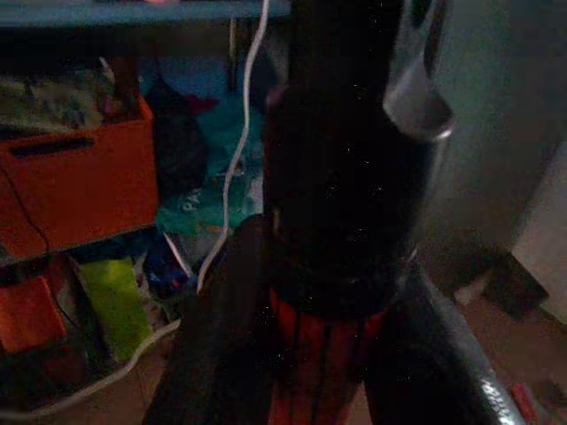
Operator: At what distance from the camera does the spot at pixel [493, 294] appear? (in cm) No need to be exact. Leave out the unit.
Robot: 111
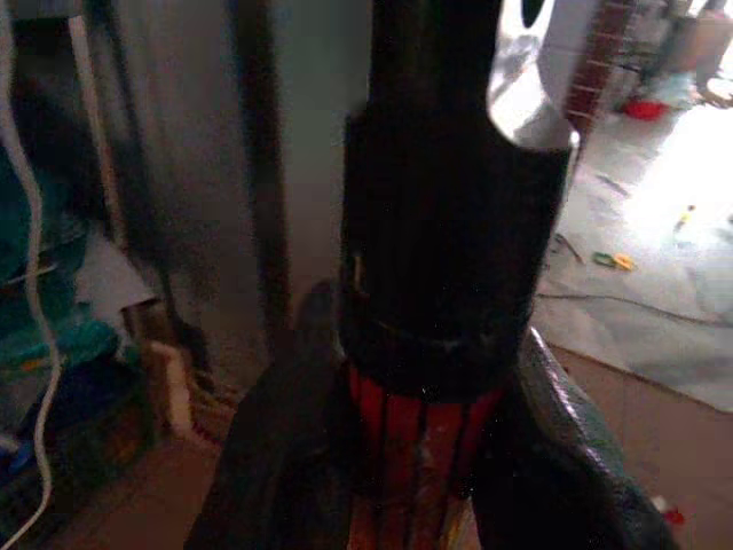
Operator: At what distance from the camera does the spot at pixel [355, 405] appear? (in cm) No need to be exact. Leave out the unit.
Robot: 7
